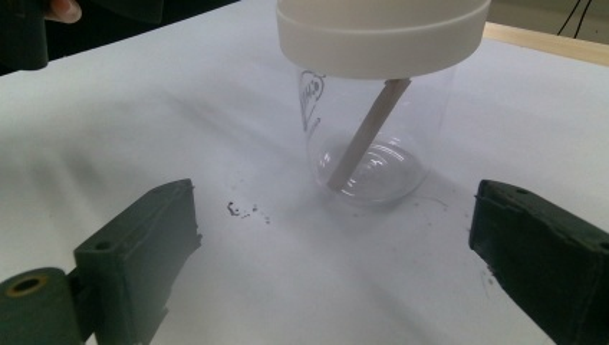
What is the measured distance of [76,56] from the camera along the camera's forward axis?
0.387 meters

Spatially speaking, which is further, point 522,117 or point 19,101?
point 19,101

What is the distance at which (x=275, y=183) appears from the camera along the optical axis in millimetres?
200

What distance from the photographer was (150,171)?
21.8cm

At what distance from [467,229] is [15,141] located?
346 mm

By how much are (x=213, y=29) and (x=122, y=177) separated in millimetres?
284

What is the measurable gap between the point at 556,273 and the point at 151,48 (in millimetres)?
440

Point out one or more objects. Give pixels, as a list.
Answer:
- clear plastic jar [369,135]

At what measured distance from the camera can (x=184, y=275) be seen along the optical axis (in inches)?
6.20

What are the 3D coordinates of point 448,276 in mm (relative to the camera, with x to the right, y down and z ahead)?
(68, 49, 146)

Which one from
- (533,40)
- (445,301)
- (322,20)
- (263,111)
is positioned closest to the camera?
(322,20)

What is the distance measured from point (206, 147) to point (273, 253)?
10.9 centimetres

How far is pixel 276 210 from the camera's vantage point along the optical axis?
18.4cm

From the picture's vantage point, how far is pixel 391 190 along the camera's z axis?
0.181m

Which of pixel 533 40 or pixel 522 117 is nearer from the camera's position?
pixel 522 117

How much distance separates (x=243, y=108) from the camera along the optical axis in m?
0.269

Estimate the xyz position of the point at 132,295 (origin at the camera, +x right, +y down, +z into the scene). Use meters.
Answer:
(-0.034, 0.024, 0.061)

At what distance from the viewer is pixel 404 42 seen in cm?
9.9
